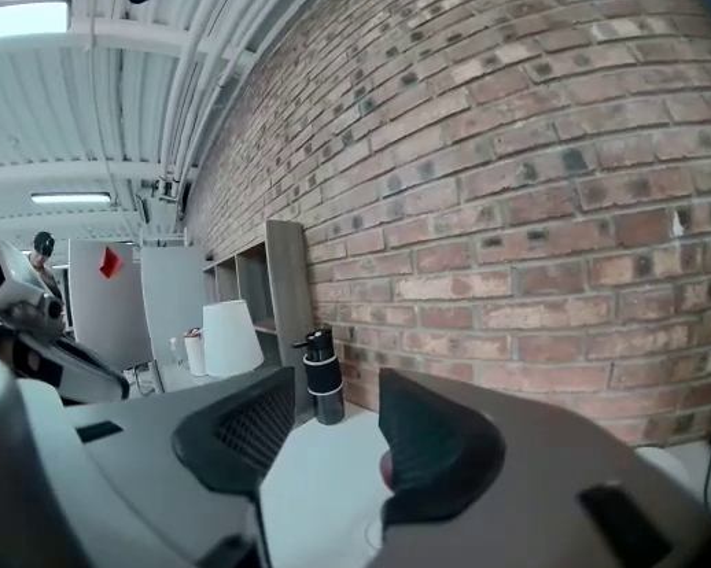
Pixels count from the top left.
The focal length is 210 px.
In this image, the depth of pixel (212, 163) is roughly 141.0 cm.
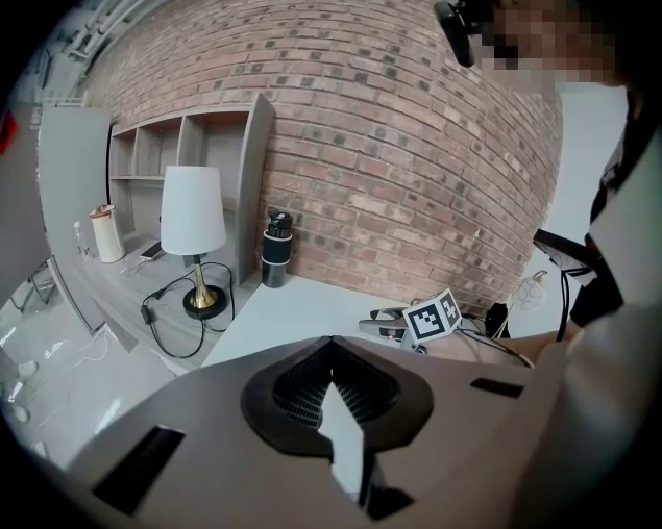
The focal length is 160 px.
In this image, the depth of pixel (313, 233) is roughly 55.8 cm.
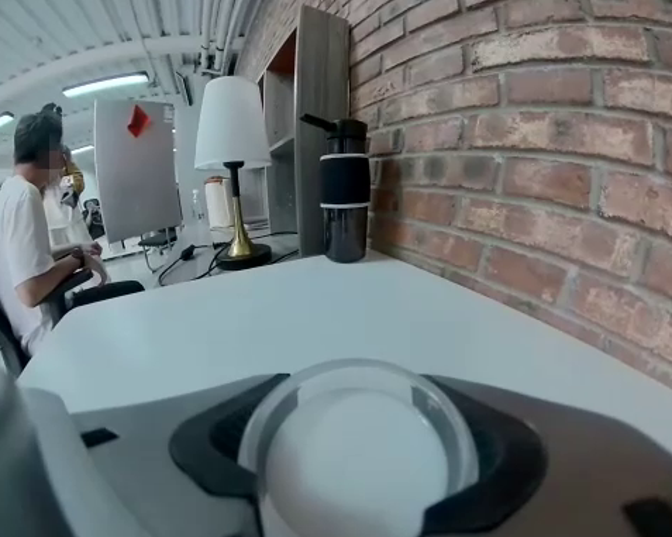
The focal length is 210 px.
In this image, the depth of pixel (448, 258) is roughly 31.5 cm.
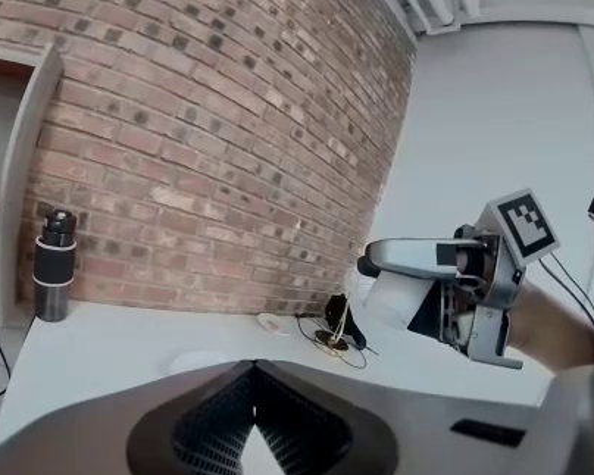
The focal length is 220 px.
In this image, the depth of pixel (74, 275) is roughly 39.3 cm.
